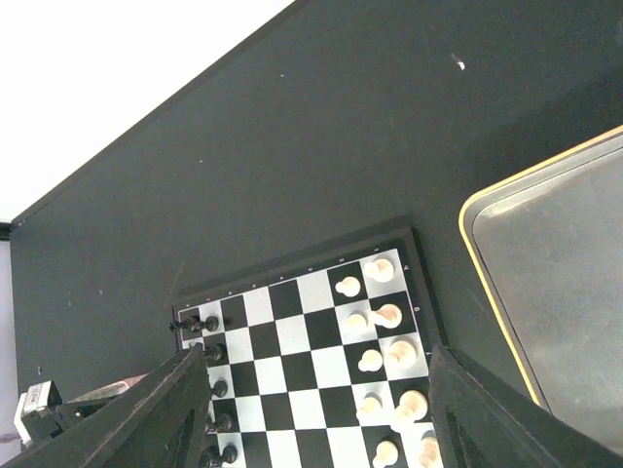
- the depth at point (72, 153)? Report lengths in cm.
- 58.0 cm
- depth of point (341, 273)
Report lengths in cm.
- 31.8 cm
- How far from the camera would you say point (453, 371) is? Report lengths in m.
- 0.079 m
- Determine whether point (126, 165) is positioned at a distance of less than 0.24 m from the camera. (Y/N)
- N
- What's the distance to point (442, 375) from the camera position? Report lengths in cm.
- 8.5 cm
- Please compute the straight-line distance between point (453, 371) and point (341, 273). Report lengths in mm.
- 239 mm
